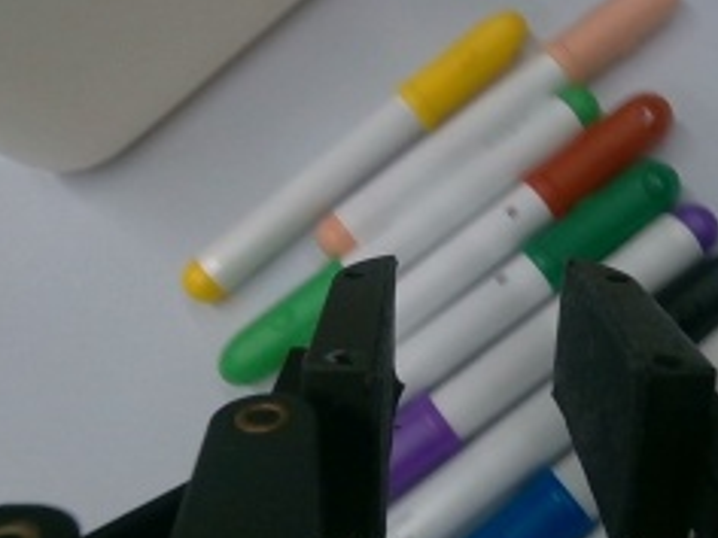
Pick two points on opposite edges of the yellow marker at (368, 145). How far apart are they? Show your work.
Actual size: about 13.5 cm
Edge pixels: (187, 290), (522, 22)
Apparent size = sqrt((522 - 187)^2 + (290 - 22)^2) = 429 px
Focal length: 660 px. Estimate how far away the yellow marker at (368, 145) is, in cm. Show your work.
Depth = focal length * actual size / apparent size = 660 * 13.5 / 429 = 20.8 cm
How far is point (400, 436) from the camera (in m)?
0.174
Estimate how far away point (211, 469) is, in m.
0.061
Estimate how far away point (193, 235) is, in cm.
22.5
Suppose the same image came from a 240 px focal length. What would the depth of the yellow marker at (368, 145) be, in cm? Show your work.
Depth = focal length * actual size / apparent size = 240 * 13.5 / 429 = 7.6 cm
